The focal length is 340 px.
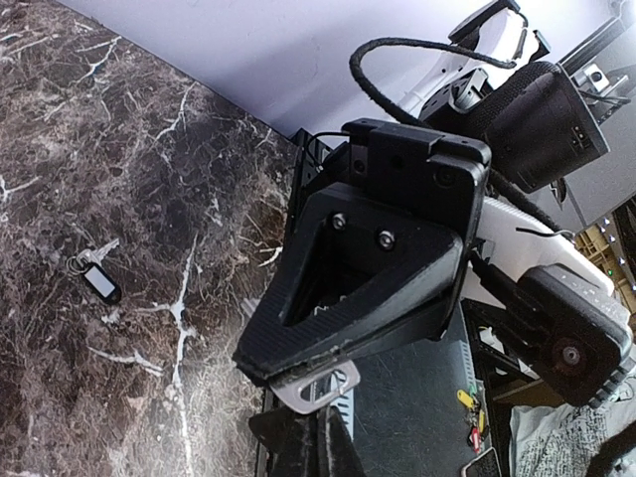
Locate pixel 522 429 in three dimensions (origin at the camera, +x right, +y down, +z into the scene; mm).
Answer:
(575, 512, 699)

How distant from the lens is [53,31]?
1.214 feet

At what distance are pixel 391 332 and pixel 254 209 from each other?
382 millimetres

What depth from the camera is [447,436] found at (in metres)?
0.47

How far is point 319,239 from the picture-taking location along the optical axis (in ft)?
0.43

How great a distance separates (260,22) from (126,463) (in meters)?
0.67

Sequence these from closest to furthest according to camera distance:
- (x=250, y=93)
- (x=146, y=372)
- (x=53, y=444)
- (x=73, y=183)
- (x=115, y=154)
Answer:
1. (x=53, y=444)
2. (x=146, y=372)
3. (x=73, y=183)
4. (x=115, y=154)
5. (x=250, y=93)

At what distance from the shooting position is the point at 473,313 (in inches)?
30.15

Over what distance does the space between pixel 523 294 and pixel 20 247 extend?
36.4cm

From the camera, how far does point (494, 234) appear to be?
12.9 centimetres

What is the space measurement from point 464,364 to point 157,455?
603mm

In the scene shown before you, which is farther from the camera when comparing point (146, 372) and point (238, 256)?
point (238, 256)

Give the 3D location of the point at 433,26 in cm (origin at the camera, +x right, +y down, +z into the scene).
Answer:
(22.7, -39.1, 51.2)

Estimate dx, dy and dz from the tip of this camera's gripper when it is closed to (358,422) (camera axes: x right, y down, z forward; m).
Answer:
(0.058, 0.172, 0.286)

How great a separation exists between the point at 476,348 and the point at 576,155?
671mm

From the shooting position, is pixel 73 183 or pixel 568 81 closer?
pixel 568 81

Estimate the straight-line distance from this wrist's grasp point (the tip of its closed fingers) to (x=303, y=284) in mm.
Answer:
47

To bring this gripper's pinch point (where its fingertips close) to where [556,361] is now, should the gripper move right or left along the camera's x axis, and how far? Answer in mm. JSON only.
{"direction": "right", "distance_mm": 85}

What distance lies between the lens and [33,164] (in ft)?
0.90

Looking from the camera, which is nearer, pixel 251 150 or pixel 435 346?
pixel 251 150

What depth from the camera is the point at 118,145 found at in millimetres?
368

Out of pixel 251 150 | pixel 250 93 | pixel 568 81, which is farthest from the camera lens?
pixel 250 93

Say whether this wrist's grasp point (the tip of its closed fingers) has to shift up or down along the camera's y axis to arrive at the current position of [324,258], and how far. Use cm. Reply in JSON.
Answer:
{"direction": "up", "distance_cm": 4.6}

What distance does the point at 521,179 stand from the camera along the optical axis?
6.47 inches

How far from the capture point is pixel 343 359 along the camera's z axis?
0.336 ft

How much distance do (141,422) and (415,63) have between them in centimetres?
68.2

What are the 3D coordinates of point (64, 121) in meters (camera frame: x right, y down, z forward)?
(-0.300, -0.144, 0.324)
